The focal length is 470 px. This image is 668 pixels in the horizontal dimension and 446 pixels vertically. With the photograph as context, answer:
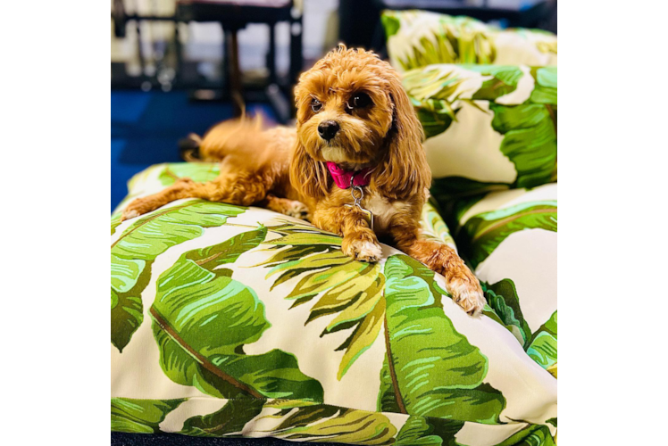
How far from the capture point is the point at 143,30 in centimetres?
326

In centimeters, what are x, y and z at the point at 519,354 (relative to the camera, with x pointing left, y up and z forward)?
(-28, -20, 71)

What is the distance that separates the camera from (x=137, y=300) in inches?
28.6

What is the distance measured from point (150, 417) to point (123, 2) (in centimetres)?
304

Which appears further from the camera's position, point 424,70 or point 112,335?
point 424,70

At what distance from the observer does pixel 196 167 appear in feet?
4.25

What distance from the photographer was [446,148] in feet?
3.99

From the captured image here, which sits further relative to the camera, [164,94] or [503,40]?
[164,94]

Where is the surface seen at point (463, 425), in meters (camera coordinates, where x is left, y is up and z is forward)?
(-0.19, -0.29, 0.68)

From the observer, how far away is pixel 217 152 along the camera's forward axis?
102cm

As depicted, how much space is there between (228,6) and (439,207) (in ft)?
5.22

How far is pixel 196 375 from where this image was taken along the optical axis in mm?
701

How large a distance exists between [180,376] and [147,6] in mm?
3098

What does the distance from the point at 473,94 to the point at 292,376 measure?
2.79ft

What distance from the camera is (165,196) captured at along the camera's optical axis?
3.41ft

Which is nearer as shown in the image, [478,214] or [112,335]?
[112,335]

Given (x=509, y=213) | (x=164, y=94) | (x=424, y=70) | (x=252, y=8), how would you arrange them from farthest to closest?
1. (x=164, y=94)
2. (x=252, y=8)
3. (x=424, y=70)
4. (x=509, y=213)

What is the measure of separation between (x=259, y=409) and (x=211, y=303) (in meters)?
0.17

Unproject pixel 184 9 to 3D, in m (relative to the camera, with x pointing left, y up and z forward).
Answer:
(0.75, 1.08, 2.38)

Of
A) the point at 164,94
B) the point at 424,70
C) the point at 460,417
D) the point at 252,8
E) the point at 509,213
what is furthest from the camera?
the point at 164,94

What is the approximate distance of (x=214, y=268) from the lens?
0.76m

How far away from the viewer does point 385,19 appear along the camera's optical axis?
1.57m

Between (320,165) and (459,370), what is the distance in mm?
406
